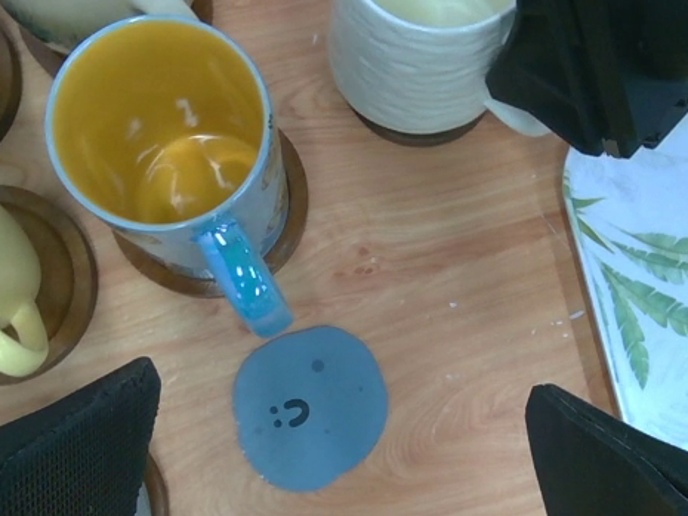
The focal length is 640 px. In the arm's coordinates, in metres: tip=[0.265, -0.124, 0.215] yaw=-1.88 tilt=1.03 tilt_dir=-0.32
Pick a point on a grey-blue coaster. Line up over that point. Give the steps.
Grey-blue coaster: pixel (308, 386)
Spot straight below the gripper: (335, 403)
Error right in the image ≈ -0.014 m
Error up in the image ≈ 0.009 m
Image right, in the arm's axes = (cos(yaw), sin(yaw)) = (cos(-1.88), sin(-1.88)) = (-0.304, -0.953)
Image up, in the arm's axes = (-sin(yaw), cos(yaw)) = (0.953, -0.304)
Move = error right * image right + error up * image up = -0.014 * (-0.304, -0.953) + 0.009 * (0.953, -0.304) = (0.013, 0.011) m
Goal = tip + move = (0.265, -0.124) + (0.013, 0.011) = (0.278, -0.113) m
Distance to move = sqrt(0.013^2 + 0.011^2) = 0.017 m
Lined up already (within 0.02 m)? 0.017 < 0.02, so yes
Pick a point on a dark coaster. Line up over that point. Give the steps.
Dark coaster: pixel (68, 268)
Spot straight below the gripper: (335, 403)
Error right in the image ≈ -0.146 m
Error up in the image ≈ 0.069 m
Image right, in the arm's axes = (cos(yaw), sin(yaw)) = (cos(-1.88), sin(-1.88)) = (-0.304, -0.953)
Image up, in the arm's axes = (-sin(yaw), cos(yaw)) = (0.953, -0.304)
Move = error right * image right + error up * image up = -0.146 * (-0.304, -0.953) + 0.069 * (0.953, -0.304) = (0.110, 0.118) m
Goal = tip + move = (0.265, -0.124) + (0.110, 0.118) = (0.375, -0.006) m
Distance to move = sqrt(0.110^2 + 0.118^2) = 0.161 m
Lined up already (within 0.02 m)? 0.161 >= 0.02, so no
